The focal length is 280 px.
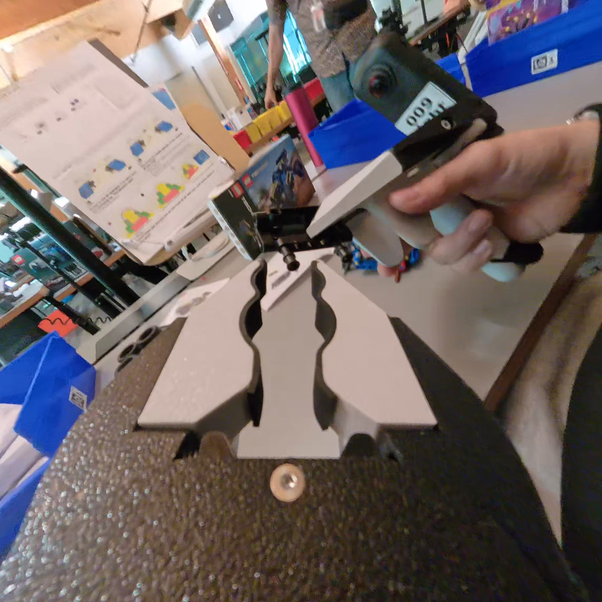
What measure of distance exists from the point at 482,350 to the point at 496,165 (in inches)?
5.35

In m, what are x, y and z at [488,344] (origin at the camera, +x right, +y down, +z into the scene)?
(0.147, 0.033, 0.227)

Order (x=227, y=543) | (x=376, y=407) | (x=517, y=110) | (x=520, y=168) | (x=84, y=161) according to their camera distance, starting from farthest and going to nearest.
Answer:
(x=84, y=161) > (x=517, y=110) > (x=520, y=168) > (x=376, y=407) > (x=227, y=543)

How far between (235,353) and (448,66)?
797mm

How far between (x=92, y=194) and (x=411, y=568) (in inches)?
27.06

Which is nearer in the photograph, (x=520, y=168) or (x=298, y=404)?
(x=520, y=168)

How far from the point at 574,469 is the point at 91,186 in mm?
741

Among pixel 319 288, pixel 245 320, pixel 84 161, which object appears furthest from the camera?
pixel 84 161

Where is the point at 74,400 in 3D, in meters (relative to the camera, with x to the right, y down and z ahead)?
(-0.336, 0.145, 0.401)

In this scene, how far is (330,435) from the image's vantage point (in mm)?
232

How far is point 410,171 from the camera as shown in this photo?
16.4 cm

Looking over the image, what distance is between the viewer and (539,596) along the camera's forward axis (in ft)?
0.137

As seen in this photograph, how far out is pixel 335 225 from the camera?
16.4 cm

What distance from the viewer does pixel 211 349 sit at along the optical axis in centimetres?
8.2

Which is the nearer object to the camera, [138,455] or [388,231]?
[138,455]

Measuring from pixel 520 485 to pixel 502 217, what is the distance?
197 millimetres

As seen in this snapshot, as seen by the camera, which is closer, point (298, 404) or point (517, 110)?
point (298, 404)

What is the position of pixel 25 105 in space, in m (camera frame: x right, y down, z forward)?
(-0.544, -0.386, 0.511)

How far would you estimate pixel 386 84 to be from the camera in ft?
0.702

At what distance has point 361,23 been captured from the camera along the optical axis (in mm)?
1612

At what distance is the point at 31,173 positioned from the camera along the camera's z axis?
386.5cm

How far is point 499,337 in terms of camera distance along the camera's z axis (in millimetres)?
226

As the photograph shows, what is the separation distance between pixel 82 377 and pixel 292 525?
0.570 m
